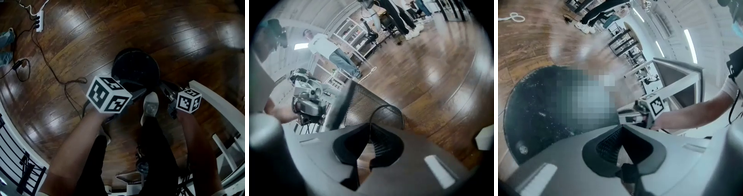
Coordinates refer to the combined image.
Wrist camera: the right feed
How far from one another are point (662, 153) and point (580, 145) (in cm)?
7.6

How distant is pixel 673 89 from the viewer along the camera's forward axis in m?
0.341

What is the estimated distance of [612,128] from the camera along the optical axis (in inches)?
4.07

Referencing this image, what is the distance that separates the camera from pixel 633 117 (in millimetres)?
206

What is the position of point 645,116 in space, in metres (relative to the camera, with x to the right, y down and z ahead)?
(0.078, 0.059, 0.207)

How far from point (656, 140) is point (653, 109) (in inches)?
6.06

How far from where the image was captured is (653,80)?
119.95 inches

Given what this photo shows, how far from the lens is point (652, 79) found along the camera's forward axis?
10.027 ft

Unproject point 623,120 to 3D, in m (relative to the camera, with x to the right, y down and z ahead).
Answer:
(0.008, 0.069, 0.207)

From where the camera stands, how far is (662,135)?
0.067 m

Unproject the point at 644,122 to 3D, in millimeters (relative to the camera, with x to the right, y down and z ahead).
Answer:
(79, 82, 216)

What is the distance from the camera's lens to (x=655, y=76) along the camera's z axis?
10.018ft

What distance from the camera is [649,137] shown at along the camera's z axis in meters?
0.069

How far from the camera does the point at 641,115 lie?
0.683 ft

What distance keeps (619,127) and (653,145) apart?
59mm
